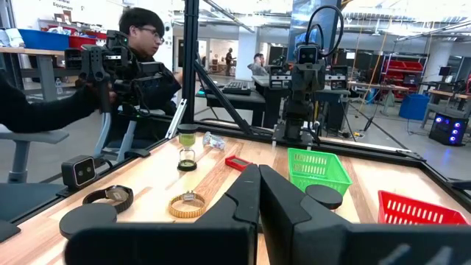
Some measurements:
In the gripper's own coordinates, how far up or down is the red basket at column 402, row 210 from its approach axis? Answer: 206 mm down
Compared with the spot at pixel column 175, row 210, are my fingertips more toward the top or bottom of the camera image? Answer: Top
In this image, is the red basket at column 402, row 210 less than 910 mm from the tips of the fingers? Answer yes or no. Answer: Yes
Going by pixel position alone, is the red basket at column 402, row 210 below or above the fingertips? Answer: Below
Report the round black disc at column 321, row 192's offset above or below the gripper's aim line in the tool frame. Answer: 124 mm down
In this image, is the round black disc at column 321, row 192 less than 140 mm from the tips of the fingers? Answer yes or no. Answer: No
